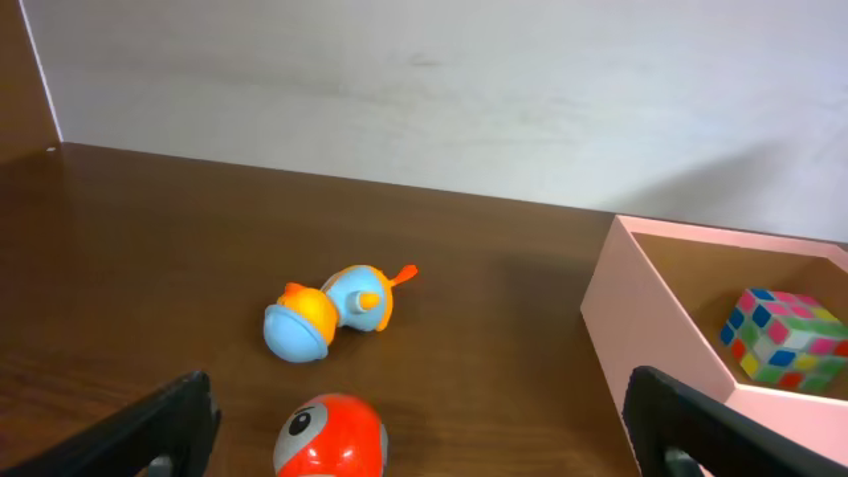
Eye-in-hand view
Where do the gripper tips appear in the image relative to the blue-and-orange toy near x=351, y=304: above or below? below
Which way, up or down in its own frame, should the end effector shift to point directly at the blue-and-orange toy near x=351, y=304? down
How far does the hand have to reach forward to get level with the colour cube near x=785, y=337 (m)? 0.187
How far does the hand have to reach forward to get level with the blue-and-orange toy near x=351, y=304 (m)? 0.203
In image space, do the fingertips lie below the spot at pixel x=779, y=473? no
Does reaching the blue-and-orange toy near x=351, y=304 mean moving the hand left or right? left
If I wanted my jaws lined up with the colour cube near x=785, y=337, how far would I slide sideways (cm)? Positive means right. +27.3
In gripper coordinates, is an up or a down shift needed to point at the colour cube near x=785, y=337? down
